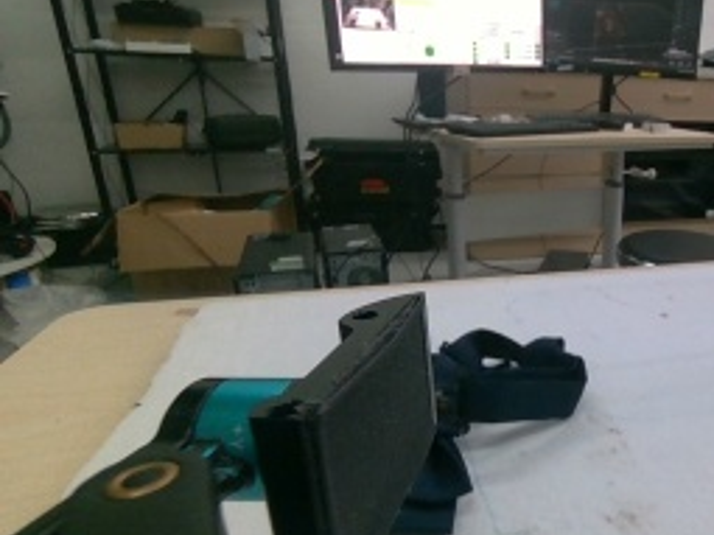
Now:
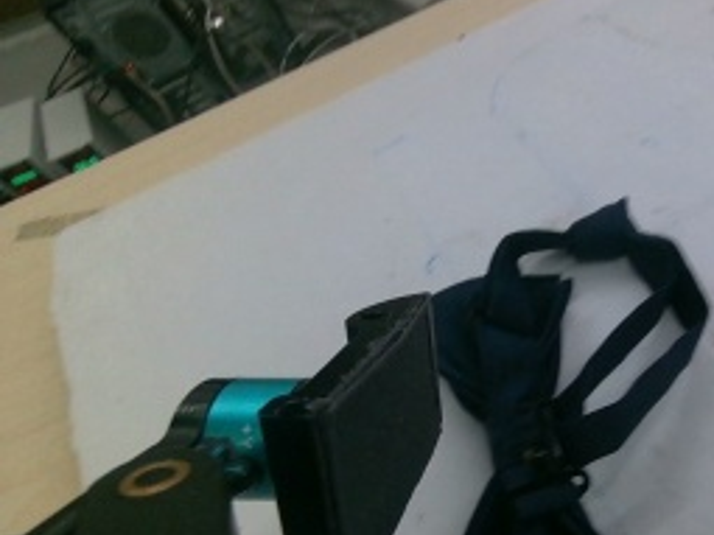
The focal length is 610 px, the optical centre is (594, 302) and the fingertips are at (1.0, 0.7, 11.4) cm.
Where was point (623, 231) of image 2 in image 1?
[554, 351]
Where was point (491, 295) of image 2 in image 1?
[466, 376]
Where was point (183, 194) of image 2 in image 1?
[290, 302]
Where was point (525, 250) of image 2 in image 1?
[488, 353]
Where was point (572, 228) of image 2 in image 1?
[523, 345]
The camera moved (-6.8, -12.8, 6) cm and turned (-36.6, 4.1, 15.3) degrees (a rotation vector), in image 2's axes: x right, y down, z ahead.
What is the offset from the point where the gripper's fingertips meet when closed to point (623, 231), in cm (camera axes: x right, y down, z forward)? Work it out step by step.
In image 1: (554, 351)
Lens distortion: small
Corrected for the turn = (554, 351) rotated by (36.6, -4.1, -15.3) degrees = (456, -56)
Parallax in y = -56 - 231 = -287 px
Pixels from centre = -56 - 302 = -358 px
Depth = (focal length · move down - pixels from centre · move ahead) / parallax = (610 · (-12.8) - (-358) · 6) / (-287) = (-7808 - (-2148)) / (-287) = -5660 / (-287) = 19.7 cm
Right of the camera = (x - centre x) · depth / focal length = (623 - 594) · 19.7 / 610 = 0.9 cm
Down from the camera = (y - centre y) · depth / focal length = (231 - 302) · 19.7 / 610 = -2.3 cm
From the fingertips = (right, down, depth) - fingertips = (0.9, -2.3, 19.7) - (1.0, 0.7, 11.4) = (-0.1, -3.0, 8.3) cm
Between the fingers? no
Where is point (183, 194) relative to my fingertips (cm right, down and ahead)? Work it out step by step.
In image 1: (290, 302)
Lens distortion: small
Corrected for the turn = (290, 302) rotated by (36.6, -4.1, -15.3) degrees = (121, -34)
Parallax in y = -34 - 194 = -228 px
Pixels from centre = -34 - 302 = -336 px
Depth = (focal length · move down - pixels from centre · move ahead) / parallax = (610 · (-12.8) - (-336) · 6) / (-228) = (-7808 - (-2016)) / (-228) = -5792 / (-228) = 25.4 cm
Right of the camera ≈ -17.3 cm
Down from the camera ≈ -4.6 cm
From the fingertips = (right, down, depth) - fingertips = (-17.3, -4.6, 25.4) - (1.0, 0.7, 11.4) = (-18.3, -5.3, 14.0) cm
Between the fingers? no
